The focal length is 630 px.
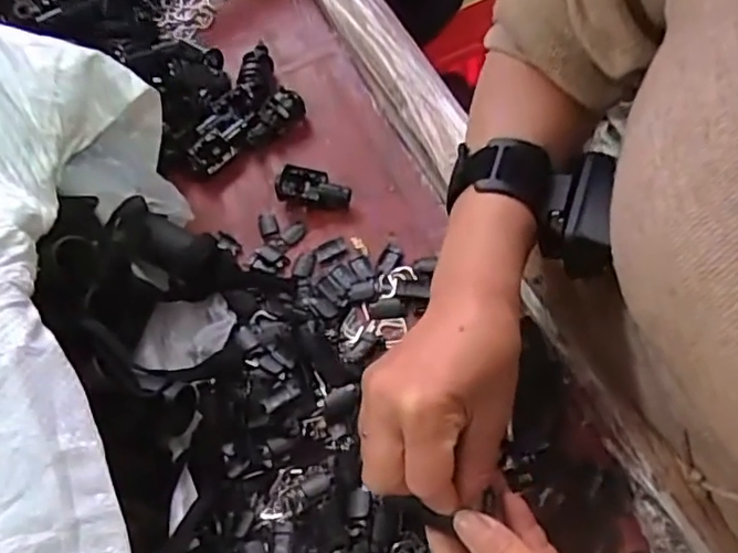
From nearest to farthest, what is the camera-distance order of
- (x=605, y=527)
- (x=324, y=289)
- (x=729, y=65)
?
(x=729, y=65) → (x=605, y=527) → (x=324, y=289)

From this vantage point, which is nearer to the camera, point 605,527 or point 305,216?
point 605,527

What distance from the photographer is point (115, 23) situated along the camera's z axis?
539 mm

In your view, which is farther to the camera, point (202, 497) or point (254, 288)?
point (254, 288)

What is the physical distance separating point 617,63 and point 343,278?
208 mm

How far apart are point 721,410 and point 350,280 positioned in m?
0.255

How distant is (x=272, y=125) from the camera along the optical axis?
499 mm

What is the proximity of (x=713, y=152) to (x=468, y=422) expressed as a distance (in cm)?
14.7

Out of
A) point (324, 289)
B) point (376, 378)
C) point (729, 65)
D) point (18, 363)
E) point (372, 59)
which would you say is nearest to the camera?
point (729, 65)

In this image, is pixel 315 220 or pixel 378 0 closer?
pixel 315 220

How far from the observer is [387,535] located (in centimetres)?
33.1

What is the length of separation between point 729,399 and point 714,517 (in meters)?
0.145

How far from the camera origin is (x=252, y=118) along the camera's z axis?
49.6cm

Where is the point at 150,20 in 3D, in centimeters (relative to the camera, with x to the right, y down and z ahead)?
(-19.6, -22.4, 57.3)

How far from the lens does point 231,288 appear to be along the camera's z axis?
0.428 m

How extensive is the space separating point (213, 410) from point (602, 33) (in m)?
0.294

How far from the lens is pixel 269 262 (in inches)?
17.62

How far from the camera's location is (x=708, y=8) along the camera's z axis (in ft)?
0.751

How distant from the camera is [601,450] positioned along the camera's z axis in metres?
0.362

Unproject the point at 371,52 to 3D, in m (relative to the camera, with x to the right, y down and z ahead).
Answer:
(0.000, -0.177, 0.522)

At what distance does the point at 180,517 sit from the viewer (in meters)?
0.343

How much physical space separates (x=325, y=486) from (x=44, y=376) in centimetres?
17.1

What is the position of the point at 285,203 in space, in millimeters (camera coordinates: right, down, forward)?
(-63, -51, 470)
